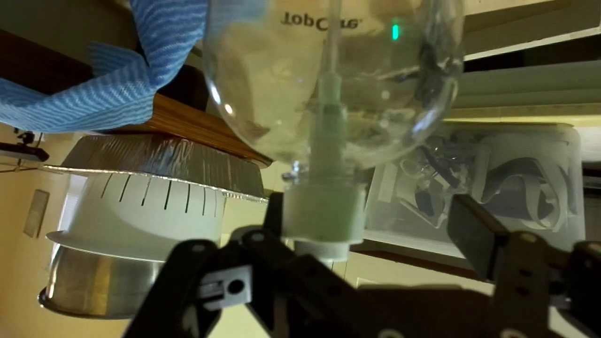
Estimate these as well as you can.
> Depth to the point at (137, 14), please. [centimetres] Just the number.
25.8
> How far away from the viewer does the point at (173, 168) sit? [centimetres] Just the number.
41.6
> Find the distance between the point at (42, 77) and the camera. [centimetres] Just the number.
31.1
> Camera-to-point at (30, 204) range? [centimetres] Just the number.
282.6
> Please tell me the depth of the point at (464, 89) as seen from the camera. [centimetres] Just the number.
68.5
